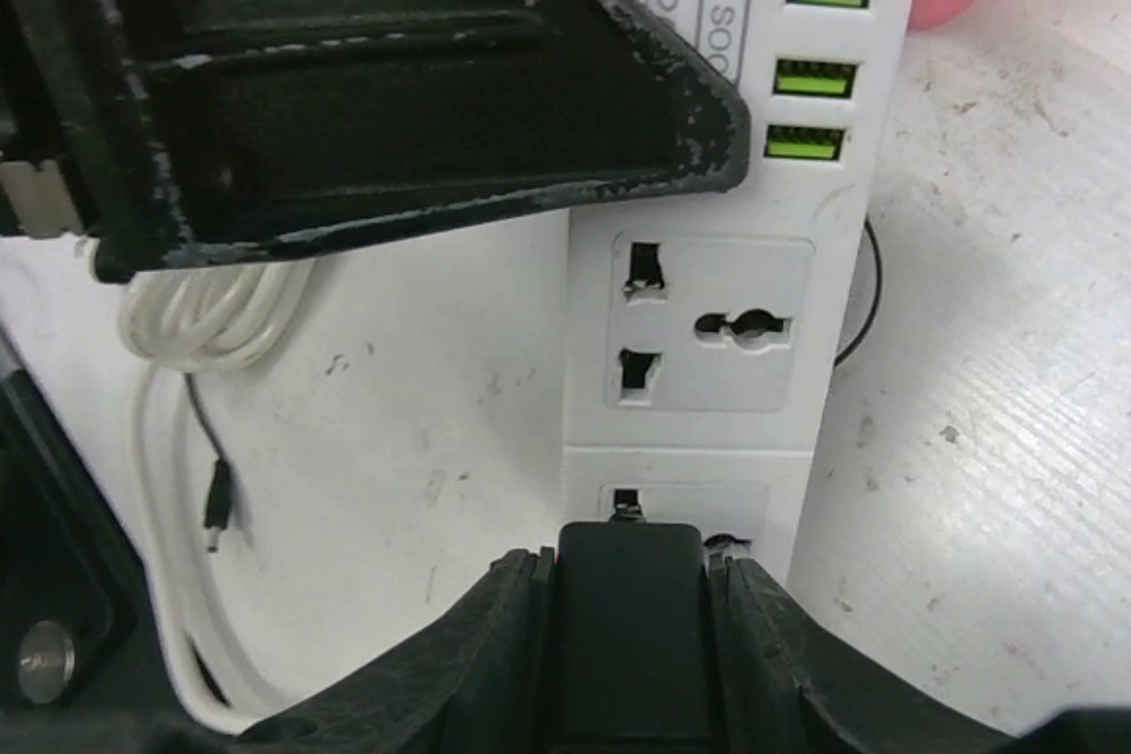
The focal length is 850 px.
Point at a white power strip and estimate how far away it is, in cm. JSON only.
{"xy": [708, 274], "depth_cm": 14.4}
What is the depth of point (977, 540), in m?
0.20
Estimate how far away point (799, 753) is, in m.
0.07
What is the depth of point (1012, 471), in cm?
20.3
